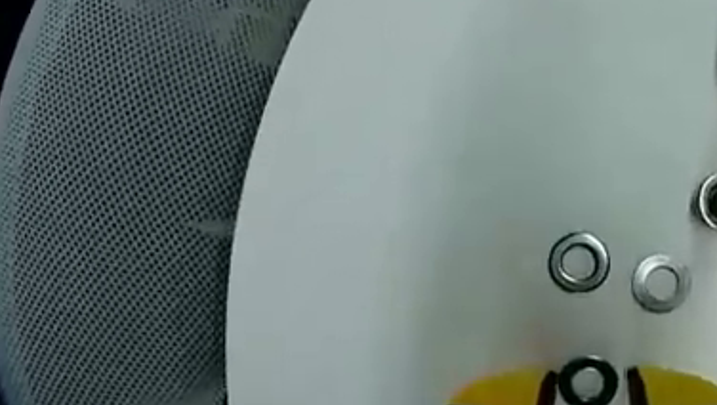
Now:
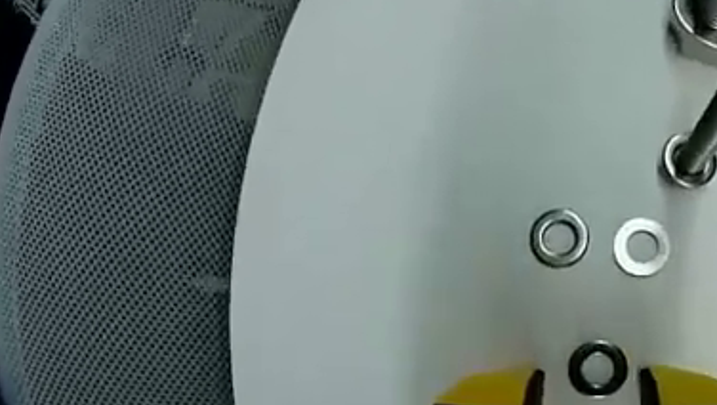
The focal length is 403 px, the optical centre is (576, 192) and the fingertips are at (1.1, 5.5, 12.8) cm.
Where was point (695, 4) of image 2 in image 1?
out of view
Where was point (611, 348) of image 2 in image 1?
[602, 363]
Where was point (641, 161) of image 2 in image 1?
[674, 194]
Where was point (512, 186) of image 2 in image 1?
[536, 201]
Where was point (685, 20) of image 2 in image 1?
out of view
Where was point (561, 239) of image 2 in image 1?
[581, 264]
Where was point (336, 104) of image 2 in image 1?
[361, 76]
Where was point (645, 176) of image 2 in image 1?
[676, 210]
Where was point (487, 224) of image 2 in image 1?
[505, 237]
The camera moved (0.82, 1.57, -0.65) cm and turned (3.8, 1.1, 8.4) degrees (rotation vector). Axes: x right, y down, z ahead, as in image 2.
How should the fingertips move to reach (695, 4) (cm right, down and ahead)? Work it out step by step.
In image 1: out of view, so can't triangulate
Estimated depth ≈ 13.9 cm
Right of the camera ≈ 4.6 cm
Down from the camera ≈ -7.3 cm
Offset = (right, down, depth) - fingertips = (4.6, -7.3, 13.9) - (1.1, 5.5, 12.8) = (3.5, -12.8, 1.1) cm
Would the fingertips close on that exact spot? no
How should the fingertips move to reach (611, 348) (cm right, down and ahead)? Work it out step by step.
In image 1: (602, 363)
Lens distortion: too large to triangulate
Estimated depth ≈ 12.7 cm
Right of the camera ≈ 1.2 cm
Down from the camera ≈ 5.2 cm
Offset = (right, down, depth) - fingertips = (1.2, 5.2, 12.7) - (1.1, 5.5, 12.8) = (0.1, -0.3, -0.1) cm
Would the fingertips close on that exact spot? yes
